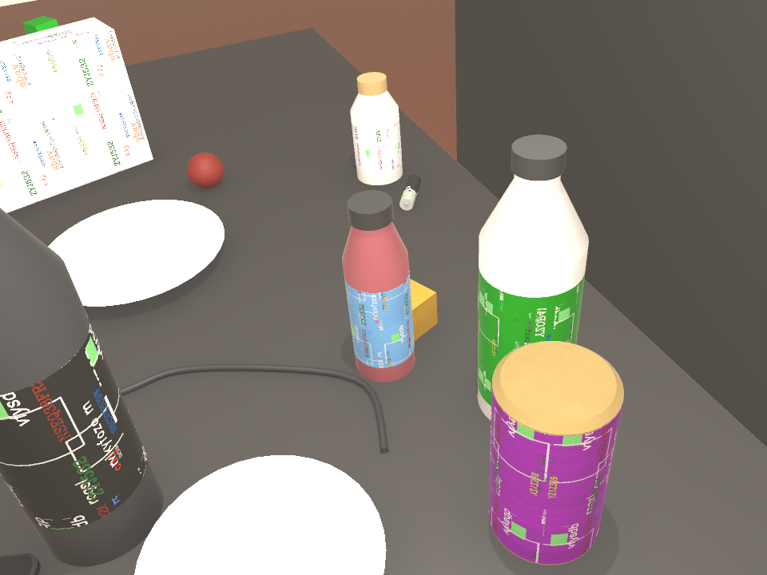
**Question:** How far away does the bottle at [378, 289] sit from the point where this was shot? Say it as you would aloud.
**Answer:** forty-nine centimetres

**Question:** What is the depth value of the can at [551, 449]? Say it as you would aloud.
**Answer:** thirty-five centimetres

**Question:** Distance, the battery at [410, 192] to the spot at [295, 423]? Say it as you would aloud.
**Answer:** thirty centimetres

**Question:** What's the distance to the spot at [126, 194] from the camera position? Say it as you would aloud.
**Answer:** eighty centimetres

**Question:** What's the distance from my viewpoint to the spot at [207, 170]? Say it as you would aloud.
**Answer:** seventy-seven centimetres

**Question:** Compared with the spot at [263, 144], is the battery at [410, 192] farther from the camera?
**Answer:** no

